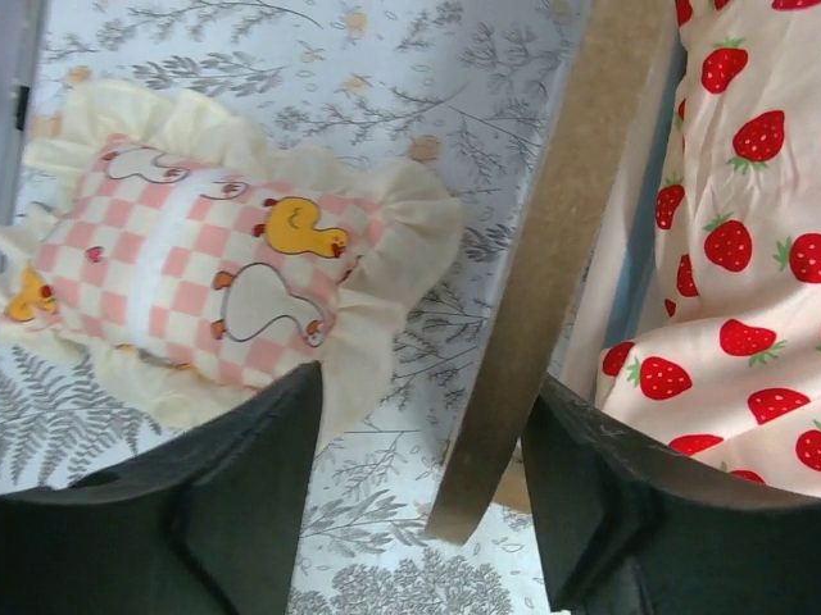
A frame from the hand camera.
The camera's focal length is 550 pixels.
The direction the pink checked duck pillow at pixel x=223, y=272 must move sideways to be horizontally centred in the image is right.
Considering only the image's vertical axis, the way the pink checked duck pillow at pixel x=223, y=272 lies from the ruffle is down.
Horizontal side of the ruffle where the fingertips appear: right
